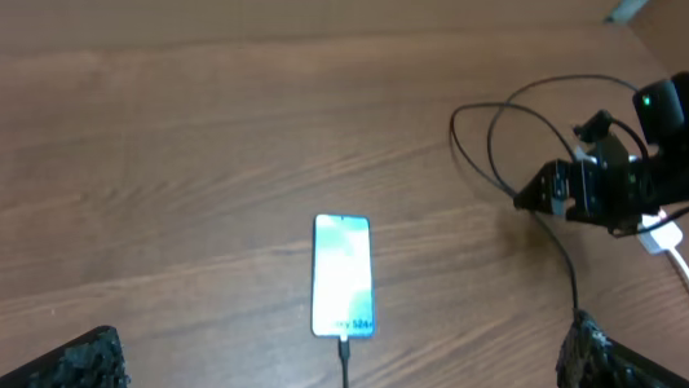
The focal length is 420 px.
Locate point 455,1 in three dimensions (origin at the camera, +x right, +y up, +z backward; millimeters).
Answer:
(201, 348, -772)

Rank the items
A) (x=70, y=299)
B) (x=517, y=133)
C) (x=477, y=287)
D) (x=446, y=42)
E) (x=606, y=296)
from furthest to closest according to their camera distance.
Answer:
(x=446, y=42)
(x=517, y=133)
(x=606, y=296)
(x=477, y=287)
(x=70, y=299)

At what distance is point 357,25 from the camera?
0.75 meters

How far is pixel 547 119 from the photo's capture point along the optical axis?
772 millimetres

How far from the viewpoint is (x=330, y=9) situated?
70.2 centimetres

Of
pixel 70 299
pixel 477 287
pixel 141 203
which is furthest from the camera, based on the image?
pixel 477 287

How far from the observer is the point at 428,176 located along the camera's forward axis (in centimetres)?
64.6

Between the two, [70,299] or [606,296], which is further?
[606,296]

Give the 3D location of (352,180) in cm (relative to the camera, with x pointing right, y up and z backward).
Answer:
(1.0, 1.9, -61.1)

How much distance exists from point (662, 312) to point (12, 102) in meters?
0.96

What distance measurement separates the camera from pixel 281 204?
0.56 metres

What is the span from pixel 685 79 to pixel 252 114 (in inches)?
20.46

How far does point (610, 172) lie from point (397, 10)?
0.45 metres

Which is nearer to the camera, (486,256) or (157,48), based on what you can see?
(486,256)

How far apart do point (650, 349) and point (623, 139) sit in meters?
0.39

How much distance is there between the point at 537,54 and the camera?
85.8cm

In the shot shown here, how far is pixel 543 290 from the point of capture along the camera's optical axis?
0.59m

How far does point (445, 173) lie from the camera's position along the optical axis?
2.151 ft

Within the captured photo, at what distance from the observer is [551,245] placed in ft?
2.09

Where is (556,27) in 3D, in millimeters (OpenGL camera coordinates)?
(457, 359, -923)

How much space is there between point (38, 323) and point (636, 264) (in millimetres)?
809

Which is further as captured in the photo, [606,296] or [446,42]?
[446,42]

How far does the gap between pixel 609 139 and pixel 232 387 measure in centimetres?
54.5
